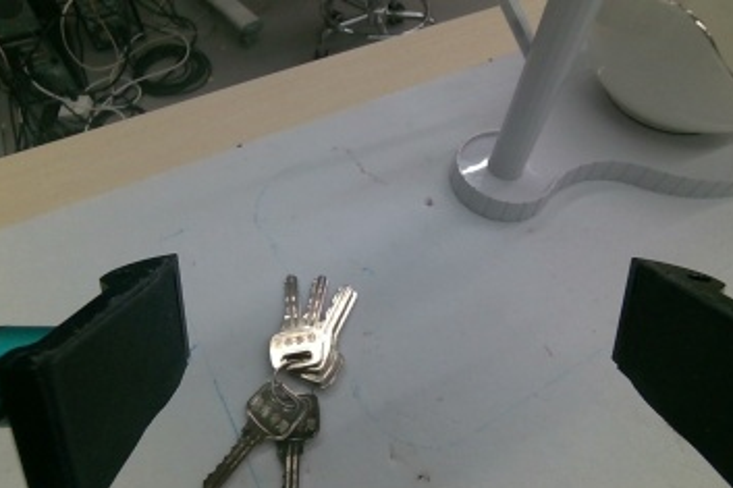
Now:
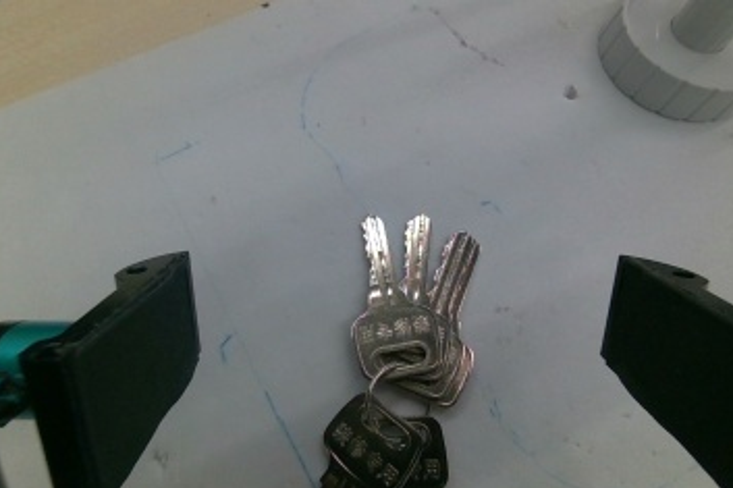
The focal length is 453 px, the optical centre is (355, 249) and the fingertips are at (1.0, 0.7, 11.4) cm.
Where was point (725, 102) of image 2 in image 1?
[517, 210]
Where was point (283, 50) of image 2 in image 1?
[247, 173]
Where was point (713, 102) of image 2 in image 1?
[509, 210]
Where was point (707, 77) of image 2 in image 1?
[505, 195]
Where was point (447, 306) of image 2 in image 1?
[330, 328]
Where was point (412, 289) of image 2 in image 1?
[310, 318]
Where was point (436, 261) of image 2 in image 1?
[328, 303]
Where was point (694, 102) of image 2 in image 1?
[499, 210]
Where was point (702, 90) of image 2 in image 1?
[500, 202]
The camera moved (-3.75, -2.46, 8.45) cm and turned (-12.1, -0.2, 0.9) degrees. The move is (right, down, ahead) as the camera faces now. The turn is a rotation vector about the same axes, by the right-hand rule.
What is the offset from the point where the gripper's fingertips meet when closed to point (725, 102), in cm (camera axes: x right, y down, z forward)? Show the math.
Same point in image 1: (517, 210)
Lens distortion: small
Without the rotation = (517, 210) rotated by (12.1, 0.2, -0.9) degrees = (524, 107)
Shift in x = 524 - 725 = -201 px
Pixels from centre = 524 - 355 = 169 px
Depth = (focal length × move right - pixels from centre × move ahead) / shift = (453 × (-3.75) - 169 × 8.45) / (-201) = (-1698.75 - 1428.05) / (-201) = -3126.8 / (-201) = 15.6 cm
Right of the camera ≈ 12.9 cm
Down from the camera ≈ -5.1 cm
From the fingertips = (right, down, depth) - fingertips = (12.9, -5.1, 15.6) - (1.0, 0.7, 11.4) = (11.9, -5.8, 4.2) cm
Between the fingers? no
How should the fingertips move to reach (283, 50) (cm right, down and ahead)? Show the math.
Same point in image 1: (247, 173)
Lens distortion: small
Without the rotation = (247, 173) rotated by (12.1, 0.2, -0.9) degrees = (240, 71)
Shift in x = 240 - 283 = -43 px
Pixels from centre = 240 - 355 = -115 px
Depth = (focal length × move right - pixels from centre × move ahead) / shift = (453 × (-3.75) - (-115) × 8.45) / (-43) = (-1698.75 - (-971.75)) / (-43) = -727 / (-43) = 16.9 cm
Right of the camera = (x - centre x) × depth / focal length = (283 - 355) × 16.9 / 453 = -2.7 cm
Down from the camera = (y - centre y) × depth / focal length = (50 - 249) × 16.9 / 453 = -7.4 cm
From the fingertips = (right, down, depth) - fingertips = (-2.7, -7.4, 16.9) - (1.0, 0.7, 11.4) = (-3.7, -8.1, 5.5) cm
Between the fingers? no
